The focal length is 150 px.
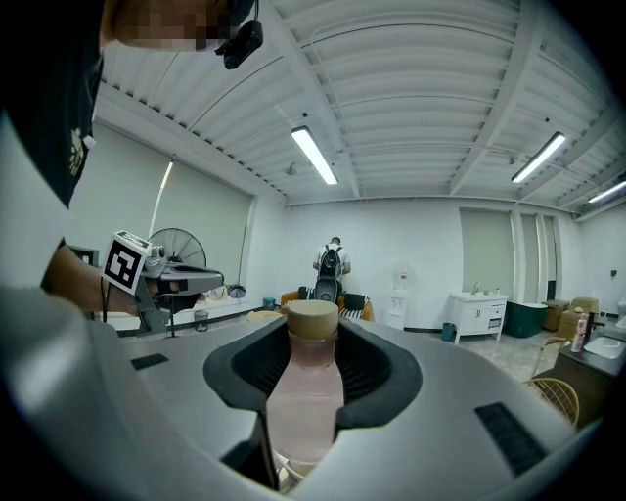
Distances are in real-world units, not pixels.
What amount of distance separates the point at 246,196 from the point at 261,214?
53.6 centimetres

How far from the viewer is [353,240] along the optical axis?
3.12 meters

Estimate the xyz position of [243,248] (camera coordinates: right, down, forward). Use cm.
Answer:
(-150.4, 4.6, 306.4)

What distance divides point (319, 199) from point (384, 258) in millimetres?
1983

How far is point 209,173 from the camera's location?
2.23 metres

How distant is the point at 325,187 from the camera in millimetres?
3211

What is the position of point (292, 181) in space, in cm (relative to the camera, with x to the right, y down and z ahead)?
(-42.6, -140.1, 308.5)

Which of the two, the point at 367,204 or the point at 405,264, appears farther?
the point at 367,204

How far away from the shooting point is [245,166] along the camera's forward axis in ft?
8.39

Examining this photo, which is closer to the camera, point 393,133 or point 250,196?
point 393,133

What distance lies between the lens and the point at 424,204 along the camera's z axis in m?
2.58

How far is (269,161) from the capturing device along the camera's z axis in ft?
7.89

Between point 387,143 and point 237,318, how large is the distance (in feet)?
12.76

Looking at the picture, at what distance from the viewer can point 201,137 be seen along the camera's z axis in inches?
66.17

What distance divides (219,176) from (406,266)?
3773 mm

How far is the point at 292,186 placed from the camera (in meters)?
3.32

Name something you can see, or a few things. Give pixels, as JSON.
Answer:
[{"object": "tan-capped container", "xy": [303, 401]}]

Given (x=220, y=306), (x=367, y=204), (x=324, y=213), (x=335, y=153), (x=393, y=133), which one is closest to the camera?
(x=393, y=133)
